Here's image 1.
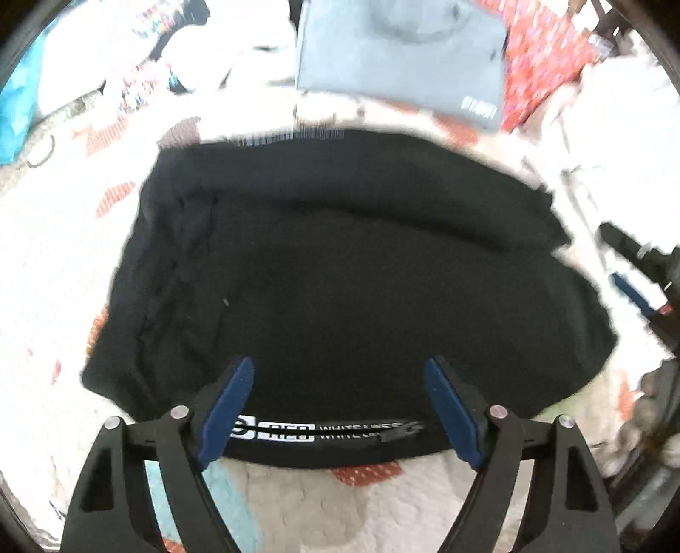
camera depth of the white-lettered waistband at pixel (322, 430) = 13.0 cm
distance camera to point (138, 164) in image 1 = 21.8 cm
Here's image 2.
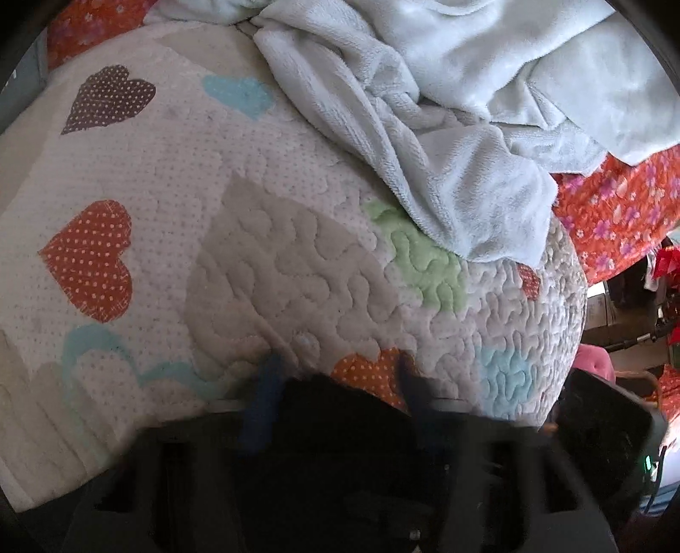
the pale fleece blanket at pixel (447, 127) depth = 15.5 cm
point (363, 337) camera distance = 13.9 cm
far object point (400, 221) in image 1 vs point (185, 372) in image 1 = point (400, 221) in image 1
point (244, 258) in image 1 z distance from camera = 16.9 cm
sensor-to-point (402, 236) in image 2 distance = 16.6 cm
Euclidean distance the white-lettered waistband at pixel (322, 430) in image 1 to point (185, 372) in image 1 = 8.8 cm
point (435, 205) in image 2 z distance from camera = 15.7 cm
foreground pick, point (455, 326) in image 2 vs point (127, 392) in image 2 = point (127, 392) in image 2
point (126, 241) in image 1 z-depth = 17.3 cm
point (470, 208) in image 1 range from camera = 21.5 cm
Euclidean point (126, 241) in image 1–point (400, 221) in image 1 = 24.2 cm
